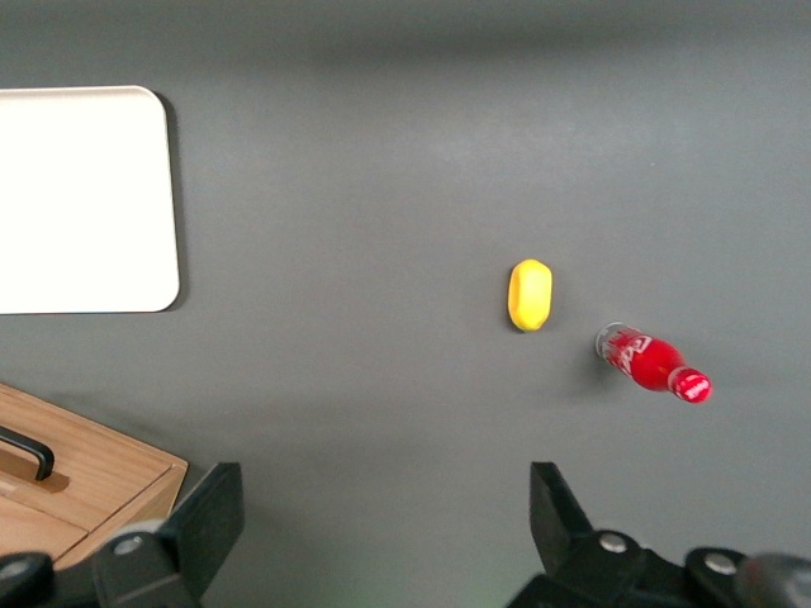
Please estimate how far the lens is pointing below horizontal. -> About 83 deg.
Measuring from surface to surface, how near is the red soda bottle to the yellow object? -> About 71 mm.
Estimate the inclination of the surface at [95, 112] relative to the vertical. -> About 90 deg.
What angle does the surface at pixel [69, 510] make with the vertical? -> About 6 deg.
